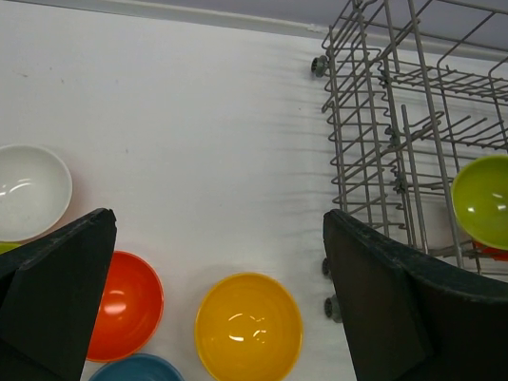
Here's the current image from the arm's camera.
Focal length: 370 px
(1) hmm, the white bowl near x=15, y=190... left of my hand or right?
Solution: For the white bowl near x=15, y=190, it's left.
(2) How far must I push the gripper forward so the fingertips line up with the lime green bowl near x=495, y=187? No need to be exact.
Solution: 19 cm forward.
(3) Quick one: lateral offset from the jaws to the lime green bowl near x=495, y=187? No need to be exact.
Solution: About 32 cm to the right.
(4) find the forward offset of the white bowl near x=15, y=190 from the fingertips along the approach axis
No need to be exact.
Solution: The white bowl near x=15, y=190: 19 cm.
